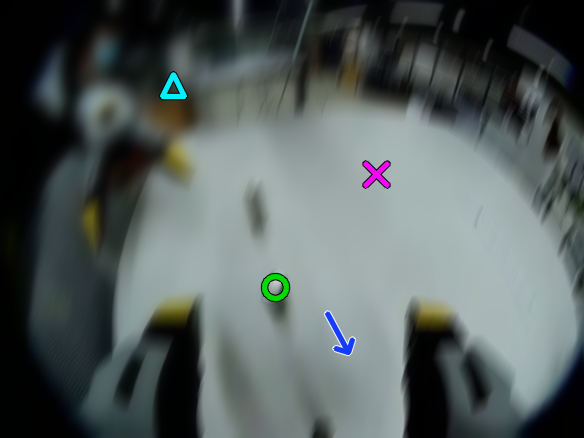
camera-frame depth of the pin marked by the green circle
That's 0.122 metres.
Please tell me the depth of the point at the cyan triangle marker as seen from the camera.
1.344 metres.
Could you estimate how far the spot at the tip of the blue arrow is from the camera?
Looks like 0.139 metres.
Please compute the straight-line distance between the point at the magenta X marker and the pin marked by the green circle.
I'd say 0.258 metres.
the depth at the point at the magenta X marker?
0.297 metres from the camera.
